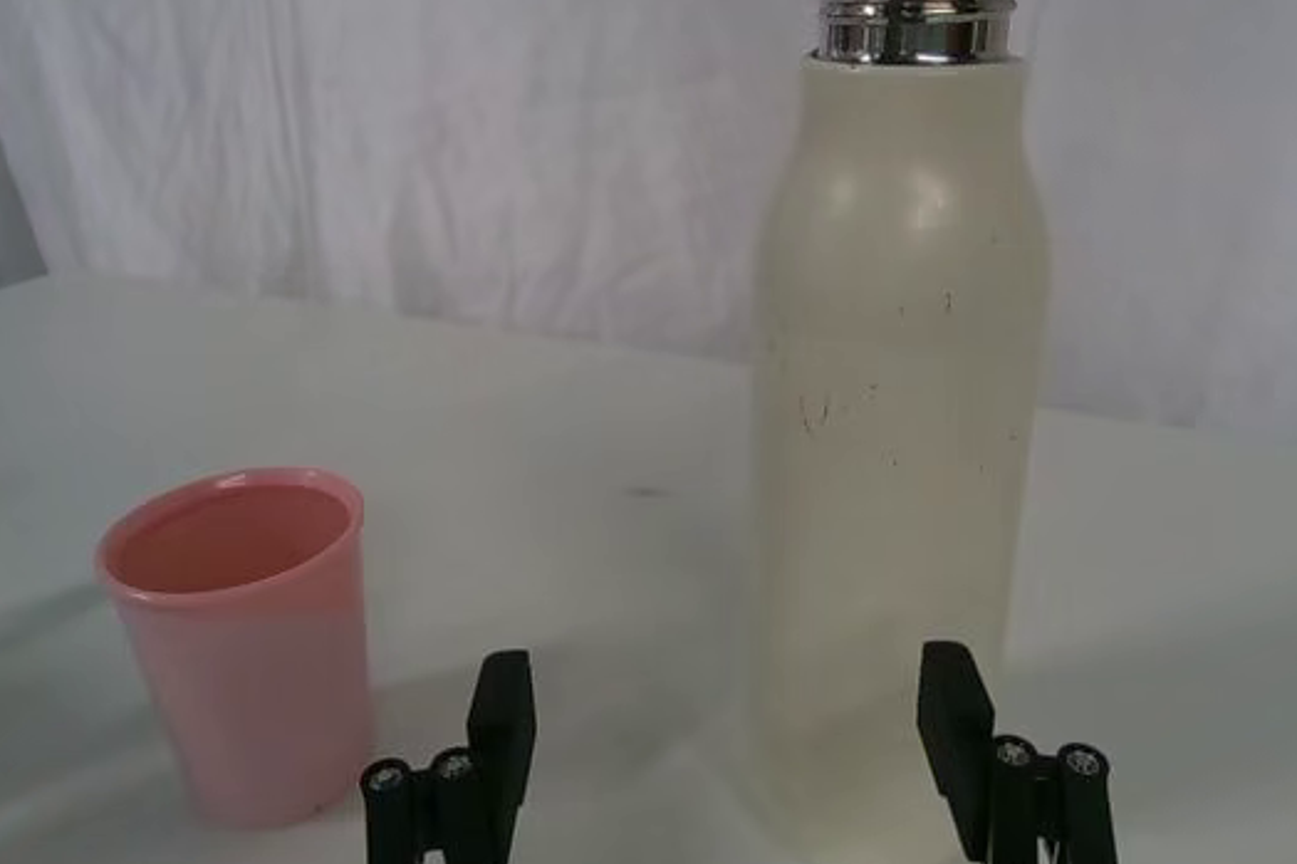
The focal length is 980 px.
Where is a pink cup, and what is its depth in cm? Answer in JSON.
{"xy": [253, 635], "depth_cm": 24.3}
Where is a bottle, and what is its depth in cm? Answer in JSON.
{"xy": [899, 422], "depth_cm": 21.0}
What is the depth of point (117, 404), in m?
0.562
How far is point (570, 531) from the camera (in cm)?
42.2
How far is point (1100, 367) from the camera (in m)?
0.569
